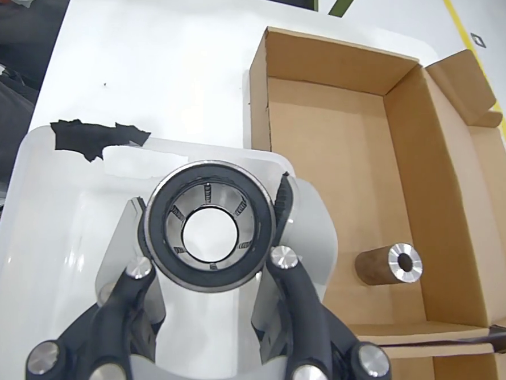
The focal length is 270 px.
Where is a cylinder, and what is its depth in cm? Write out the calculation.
Location: (393, 264)
Edge pixels: (355, 266), (421, 261)
Size in pixels = sqrt((421 - 355)^2 + (266 - 261)^2) = 66 px
Physical size: about 6.3 cm
Depth = focal length * physical size / size in pixels = 270 * 6.3 / 66 = 25.8 cm
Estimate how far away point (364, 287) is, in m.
0.294
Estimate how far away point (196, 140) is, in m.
0.319
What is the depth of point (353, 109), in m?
0.372
